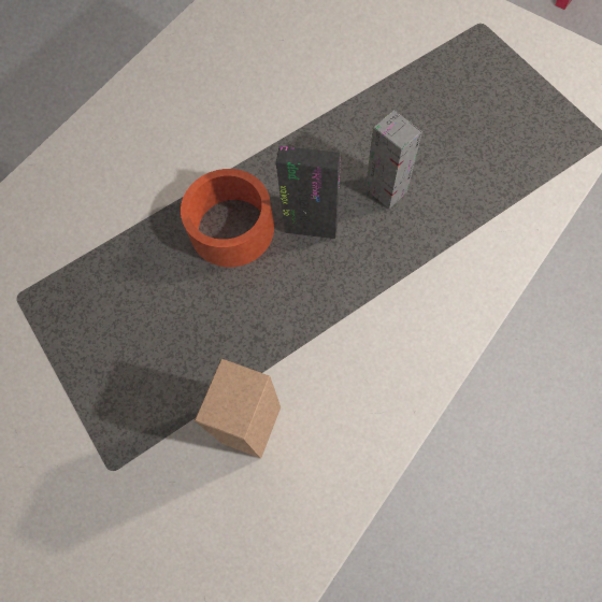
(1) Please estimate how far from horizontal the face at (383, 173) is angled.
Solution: 90 degrees
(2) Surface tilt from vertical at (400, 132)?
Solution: 90 degrees
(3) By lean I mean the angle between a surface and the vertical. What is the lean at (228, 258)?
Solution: 0 degrees
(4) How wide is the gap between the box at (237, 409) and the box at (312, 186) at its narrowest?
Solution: 0.184 metres
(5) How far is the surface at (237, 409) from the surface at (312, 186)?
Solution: 0.224 metres
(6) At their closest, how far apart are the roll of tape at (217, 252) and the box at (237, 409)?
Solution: 0.139 metres
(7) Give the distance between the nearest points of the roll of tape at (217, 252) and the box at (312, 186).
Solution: 0.012 metres
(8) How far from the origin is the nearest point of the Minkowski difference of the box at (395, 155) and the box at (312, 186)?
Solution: 0.055 metres
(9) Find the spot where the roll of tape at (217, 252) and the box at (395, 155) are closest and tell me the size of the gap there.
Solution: 0.111 metres
